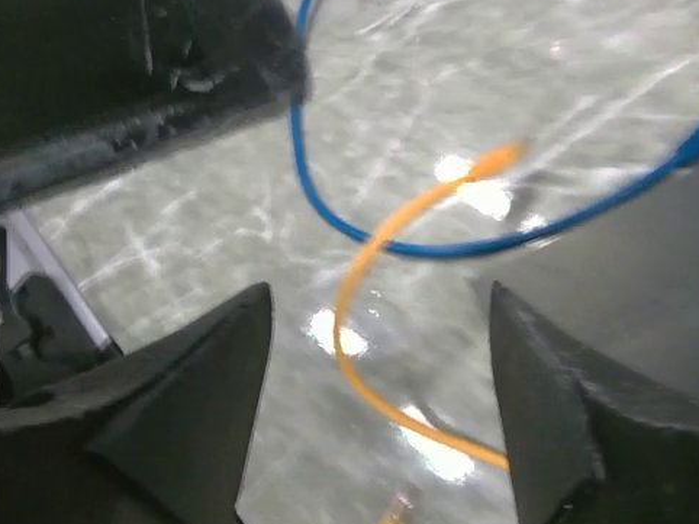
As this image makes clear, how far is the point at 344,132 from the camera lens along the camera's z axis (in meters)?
0.345

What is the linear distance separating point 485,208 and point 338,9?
0.565 feet

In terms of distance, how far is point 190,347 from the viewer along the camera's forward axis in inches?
4.08

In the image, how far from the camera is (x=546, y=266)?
0.845 feet

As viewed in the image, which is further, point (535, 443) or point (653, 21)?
point (653, 21)

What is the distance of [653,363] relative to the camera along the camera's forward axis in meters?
0.232

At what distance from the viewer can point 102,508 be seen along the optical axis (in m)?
0.071

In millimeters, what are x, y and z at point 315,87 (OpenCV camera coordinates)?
(-21, -111, 361)

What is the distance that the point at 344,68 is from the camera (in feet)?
1.166

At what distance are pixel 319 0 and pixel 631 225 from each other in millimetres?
252

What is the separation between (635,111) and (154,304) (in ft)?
0.999

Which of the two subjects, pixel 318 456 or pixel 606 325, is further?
pixel 318 456

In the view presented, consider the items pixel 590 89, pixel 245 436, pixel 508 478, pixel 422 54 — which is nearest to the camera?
pixel 245 436

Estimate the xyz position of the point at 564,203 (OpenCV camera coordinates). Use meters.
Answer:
(0.110, -0.030, 0.283)

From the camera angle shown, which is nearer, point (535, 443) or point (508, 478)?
point (535, 443)

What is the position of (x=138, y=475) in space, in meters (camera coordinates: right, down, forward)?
(-0.028, 0.028, 0.079)

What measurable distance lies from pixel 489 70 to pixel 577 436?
0.282 meters

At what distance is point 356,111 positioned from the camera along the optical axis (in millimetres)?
345

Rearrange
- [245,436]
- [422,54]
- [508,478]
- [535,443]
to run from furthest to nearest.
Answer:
[422,54] → [508,478] → [245,436] → [535,443]

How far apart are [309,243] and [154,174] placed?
0.437 feet

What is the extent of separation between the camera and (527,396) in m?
0.101

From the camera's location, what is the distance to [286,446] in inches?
12.48

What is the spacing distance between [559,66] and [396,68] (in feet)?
0.315
